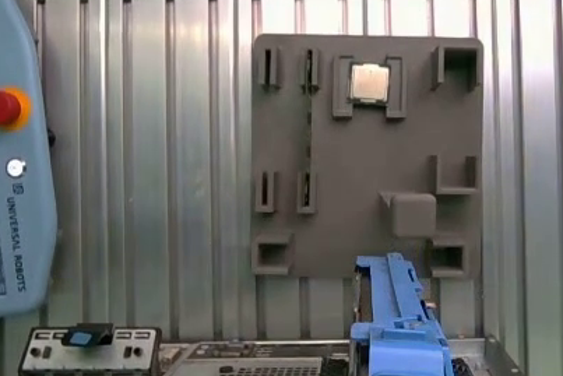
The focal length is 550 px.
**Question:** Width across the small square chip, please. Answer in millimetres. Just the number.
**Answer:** 34

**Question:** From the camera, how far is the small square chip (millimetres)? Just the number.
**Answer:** 485

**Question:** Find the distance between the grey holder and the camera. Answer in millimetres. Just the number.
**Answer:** 495

